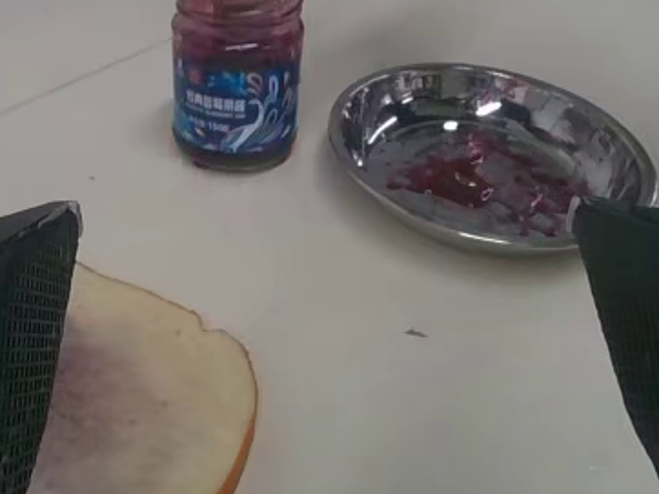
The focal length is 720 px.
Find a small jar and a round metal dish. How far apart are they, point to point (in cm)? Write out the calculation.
Small jar: pixel (235, 46), depth ≈ 29.2 cm
Round metal dish: pixel (477, 155), depth ≈ 33.9 cm
Gap in the image plane ≈ 12.1 cm
Depth gap = 33.9 - 29.2 = 4.7 cm
Distance = √(gap in the image plane² + depth gap²) = √(12.1² + 4.7²) = 13.0 cm
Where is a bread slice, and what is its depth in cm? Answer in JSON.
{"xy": [153, 403], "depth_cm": 21.2}
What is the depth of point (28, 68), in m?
0.390
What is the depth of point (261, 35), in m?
0.292
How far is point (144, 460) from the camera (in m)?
0.198
